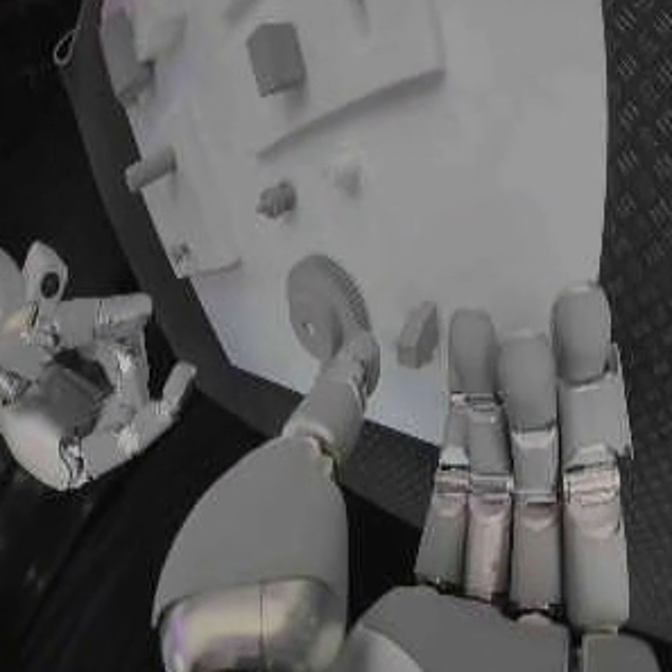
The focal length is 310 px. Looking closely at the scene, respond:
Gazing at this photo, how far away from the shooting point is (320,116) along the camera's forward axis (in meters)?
0.13

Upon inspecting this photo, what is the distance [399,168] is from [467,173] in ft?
0.10

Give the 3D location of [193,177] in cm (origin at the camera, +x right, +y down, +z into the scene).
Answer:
(-10.8, -9.7, 22.0)

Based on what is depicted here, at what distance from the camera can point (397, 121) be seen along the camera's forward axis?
11.4cm

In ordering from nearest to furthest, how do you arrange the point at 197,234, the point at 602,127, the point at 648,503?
the point at 602,127, the point at 648,503, the point at 197,234

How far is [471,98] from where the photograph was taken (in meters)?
0.09

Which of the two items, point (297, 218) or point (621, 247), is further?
point (297, 218)

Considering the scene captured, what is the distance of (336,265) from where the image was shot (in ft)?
0.57

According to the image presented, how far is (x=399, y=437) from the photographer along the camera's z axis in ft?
0.76

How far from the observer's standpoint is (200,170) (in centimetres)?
21.1

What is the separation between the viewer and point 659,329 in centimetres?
7.3

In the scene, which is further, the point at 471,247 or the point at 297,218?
the point at 297,218

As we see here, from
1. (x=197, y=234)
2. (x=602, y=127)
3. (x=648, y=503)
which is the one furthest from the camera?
(x=197, y=234)

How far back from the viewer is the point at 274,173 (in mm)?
175

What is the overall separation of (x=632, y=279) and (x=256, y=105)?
0.18 metres

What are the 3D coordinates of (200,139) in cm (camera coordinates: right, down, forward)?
(-9.4, -10.8, 19.5)

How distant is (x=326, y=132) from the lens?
0.14 metres

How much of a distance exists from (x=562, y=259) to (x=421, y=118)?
0.07 meters

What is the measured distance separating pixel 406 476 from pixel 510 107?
0.766 ft

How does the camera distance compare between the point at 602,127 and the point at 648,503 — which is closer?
the point at 602,127

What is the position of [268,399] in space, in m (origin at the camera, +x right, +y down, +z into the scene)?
(-0.086, 0.061, 0.390)

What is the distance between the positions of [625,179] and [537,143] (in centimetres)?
3.0

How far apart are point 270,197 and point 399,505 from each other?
0.26m
